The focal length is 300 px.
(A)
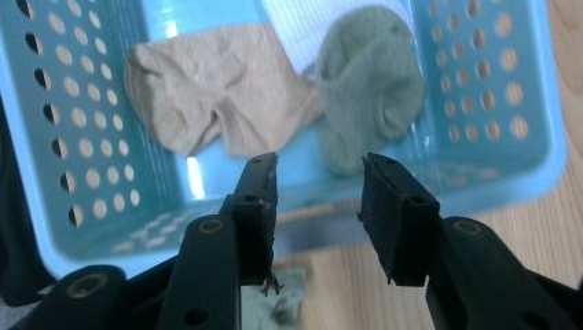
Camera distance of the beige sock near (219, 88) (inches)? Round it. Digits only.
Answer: 7
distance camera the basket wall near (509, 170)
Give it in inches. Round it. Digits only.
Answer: 5
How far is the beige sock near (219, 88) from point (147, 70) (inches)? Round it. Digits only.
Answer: 2
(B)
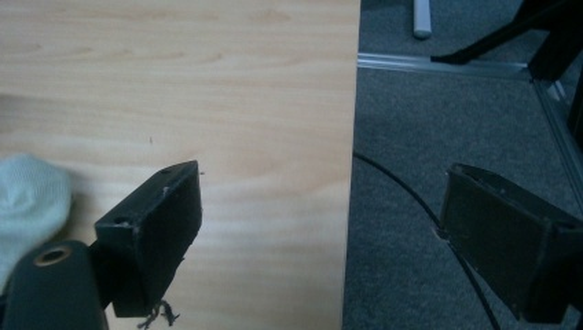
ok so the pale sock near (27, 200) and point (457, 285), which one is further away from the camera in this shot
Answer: point (457, 285)
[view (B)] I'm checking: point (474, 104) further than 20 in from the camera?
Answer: yes
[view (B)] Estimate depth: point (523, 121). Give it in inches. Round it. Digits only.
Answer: 38
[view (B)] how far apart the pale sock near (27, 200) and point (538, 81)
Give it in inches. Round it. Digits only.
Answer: 55
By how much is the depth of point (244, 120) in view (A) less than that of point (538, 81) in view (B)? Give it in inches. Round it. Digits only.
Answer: 34
